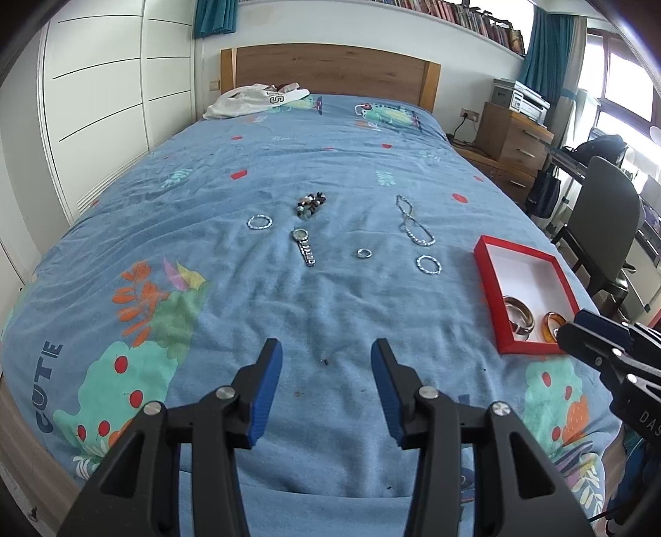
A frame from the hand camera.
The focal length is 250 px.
In this picture, how far from the camera is the bed near x=330, y=314? I need it in millimeters. Return JSON.
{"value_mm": 293}

How far away from the viewer does the red box near x=487, y=264 sit? I need it in millimeters. Return JSON.
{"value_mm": 342}

Depth of the spot at x=471, y=217 from the viewer? I need it in millimeters. Return JSON.
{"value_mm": 493}

what is distance of the wristwatch near x=304, y=245 to the camera
I need it in millimeters. Return JSON.
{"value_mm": 370}

Estimate depth: the spot at x=189, y=267. I need it in millimeters. Return JSON.
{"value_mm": 322}

